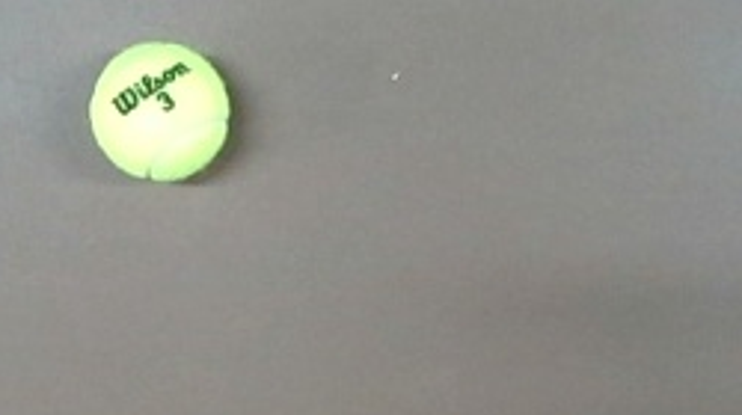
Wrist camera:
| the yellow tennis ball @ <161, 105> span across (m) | 0.07 |
